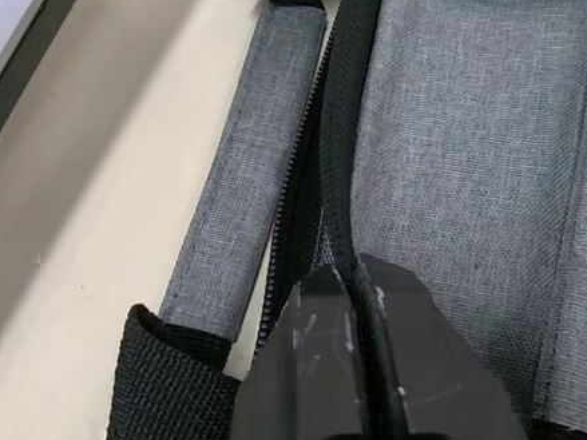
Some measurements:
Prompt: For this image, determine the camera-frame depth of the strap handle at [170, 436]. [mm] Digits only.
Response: 95

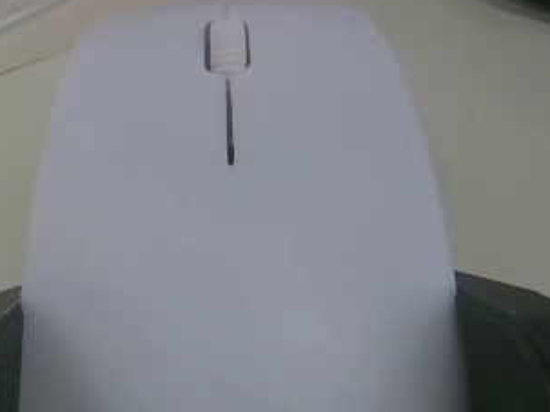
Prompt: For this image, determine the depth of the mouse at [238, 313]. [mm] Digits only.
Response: 85

